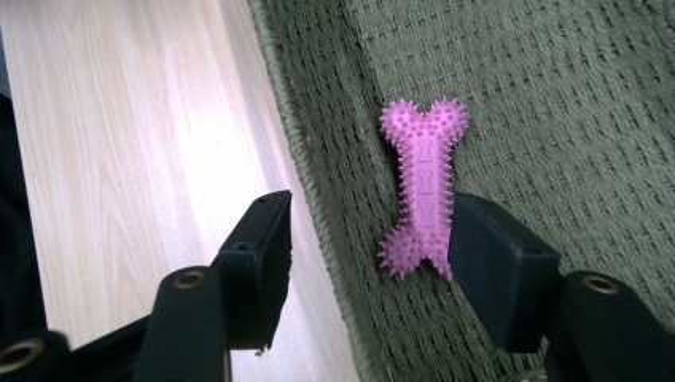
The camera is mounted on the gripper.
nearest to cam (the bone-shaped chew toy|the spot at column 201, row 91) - the bone-shaped chew toy
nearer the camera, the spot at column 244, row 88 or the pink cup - pink cup not visible
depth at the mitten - no mitten visible
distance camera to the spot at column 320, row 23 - 27.7 centimetres
